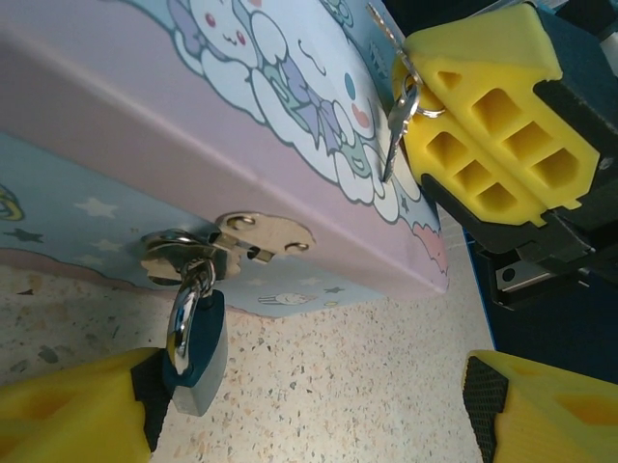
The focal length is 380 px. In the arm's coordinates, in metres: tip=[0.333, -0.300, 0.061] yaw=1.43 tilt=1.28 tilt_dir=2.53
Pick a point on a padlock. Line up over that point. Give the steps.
Padlock: pixel (199, 352)
Where the gripper would land: (181, 385)
Offset right in the picture ~ -0.023 m (measured parallel to the ground, though from here the point appears right of the landing spot)
Offset up in the picture ~ 0.001 m
Picture right, in the arm's axes = (cos(yaw), sin(yaw)) = (cos(1.43), sin(1.43)) = (0.140, 0.990)
Picture up, in the arm's axes = (-sin(yaw), cos(yaw)) = (-0.990, 0.140)
Move = offset right * picture right + offset up * picture up = -0.023 * (0.140, 0.990) + 0.001 * (-0.990, 0.140) = (-0.004, -0.023) m
Goal = tip + move = (0.333, -0.300) + (-0.004, -0.023) = (0.329, -0.323) m
Length of the move = sqrt((-0.004)**2 + (-0.023)**2) = 0.023 m
Lined up already (within 0.02 m)? 0.023 >= 0.02, so no
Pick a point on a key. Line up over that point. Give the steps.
Key: pixel (399, 121)
Where the gripper would land: (181, 385)
Offset right in the picture ~ -0.006 m (measured parallel to the ground, though from here the point appears right of the landing spot)
Offset up in the picture ~ 0.063 m
Picture right, in the arm's axes = (cos(yaw), sin(yaw)) = (cos(1.43), sin(1.43)) = (0.140, 0.990)
Picture up, in the arm's axes = (-sin(yaw), cos(yaw)) = (-0.990, 0.140)
Move = offset right * picture right + offset up * picture up = -0.006 * (0.140, 0.990) + 0.063 * (-0.990, 0.140) = (-0.063, 0.003) m
Goal = tip + move = (0.333, -0.300) + (-0.063, 0.003) = (0.270, -0.297) m
Length of the move = sqrt((-0.063)**2 + 0.003**2) = 0.063 m
Lined up already (within 0.02 m)? 0.063 >= 0.02, so no
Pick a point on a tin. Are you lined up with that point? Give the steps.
Tin: pixel (289, 96)
Where the gripper would land: (181, 385)
Offset right in the picture ~ -0.045 m (measured parallel to the ground, though from here the point appears right of the landing spot)
Offset up in the picture ~ 0.038 m
Picture right, in the arm's axes = (cos(yaw), sin(yaw)) = (cos(1.43), sin(1.43)) = (0.140, 0.990)
Picture up, in the arm's axes = (-sin(yaw), cos(yaw)) = (-0.990, 0.140)
Move = offset right * picture right + offset up * picture up = -0.045 * (0.140, 0.990) + 0.038 * (-0.990, 0.140) = (-0.044, -0.039) m
Goal = tip + move = (0.333, -0.300) + (-0.044, -0.039) = (0.289, -0.339) m
Length of the move = sqrt((-0.044)**2 + (-0.039)**2) = 0.059 m
Lined up (within 0.02 m)? 0.059 >= 0.02, so no
